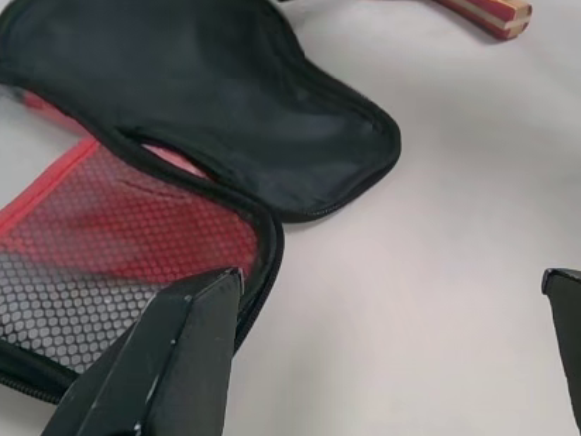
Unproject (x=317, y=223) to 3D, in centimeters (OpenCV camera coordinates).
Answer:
(1.4, 0.3, 27.7)

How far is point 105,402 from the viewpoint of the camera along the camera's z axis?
2.47 inches

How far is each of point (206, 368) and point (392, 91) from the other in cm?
31.8

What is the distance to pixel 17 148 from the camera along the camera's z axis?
289 mm

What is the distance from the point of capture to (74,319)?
7.95 inches

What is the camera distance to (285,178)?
291 millimetres

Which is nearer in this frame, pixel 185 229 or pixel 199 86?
pixel 185 229

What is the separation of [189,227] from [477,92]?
23.8cm

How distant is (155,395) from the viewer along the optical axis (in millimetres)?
63

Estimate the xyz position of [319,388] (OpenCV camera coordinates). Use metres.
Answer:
(0.011, 0.066, 0.212)

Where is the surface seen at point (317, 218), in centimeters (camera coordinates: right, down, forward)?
(1.4, 0.0, 28.0)

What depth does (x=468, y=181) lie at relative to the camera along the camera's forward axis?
0.31 metres

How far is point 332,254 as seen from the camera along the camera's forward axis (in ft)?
0.87

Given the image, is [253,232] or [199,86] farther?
[199,86]

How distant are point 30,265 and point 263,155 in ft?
0.42

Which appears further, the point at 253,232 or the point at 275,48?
the point at 275,48

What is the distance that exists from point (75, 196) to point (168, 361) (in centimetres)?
20.1

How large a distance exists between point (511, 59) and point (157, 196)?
0.30 meters

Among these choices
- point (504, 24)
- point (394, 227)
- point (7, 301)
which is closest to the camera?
point (7, 301)

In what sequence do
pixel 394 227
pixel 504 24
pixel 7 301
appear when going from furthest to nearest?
pixel 504 24
pixel 394 227
pixel 7 301

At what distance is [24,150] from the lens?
0.29 m

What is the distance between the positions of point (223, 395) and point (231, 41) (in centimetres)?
31.4

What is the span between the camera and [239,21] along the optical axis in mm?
376
